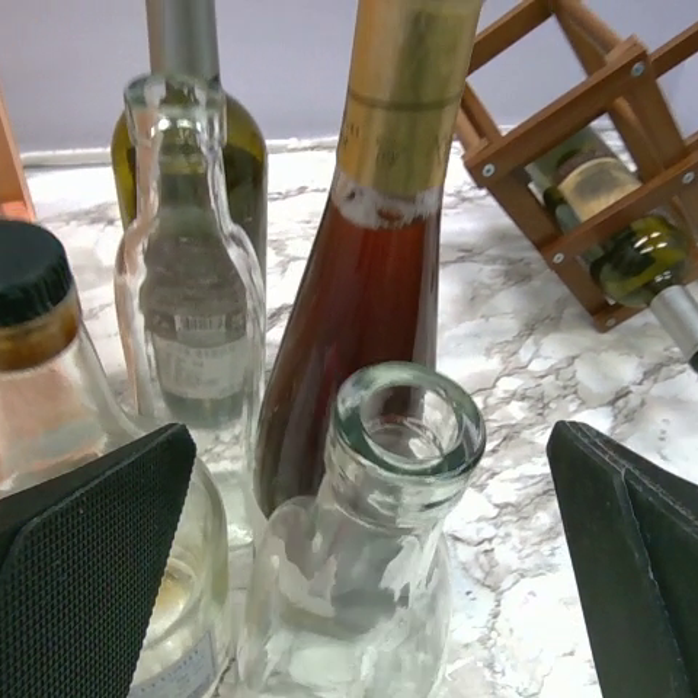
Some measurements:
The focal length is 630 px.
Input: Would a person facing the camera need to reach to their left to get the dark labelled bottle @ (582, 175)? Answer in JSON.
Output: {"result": "yes"}
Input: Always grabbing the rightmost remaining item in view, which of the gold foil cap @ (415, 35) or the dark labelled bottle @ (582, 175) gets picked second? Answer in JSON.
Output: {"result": "the gold foil cap"}
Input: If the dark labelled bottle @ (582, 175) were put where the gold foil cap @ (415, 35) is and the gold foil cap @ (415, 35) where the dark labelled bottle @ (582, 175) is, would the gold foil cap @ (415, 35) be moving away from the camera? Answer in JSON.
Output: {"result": "yes"}
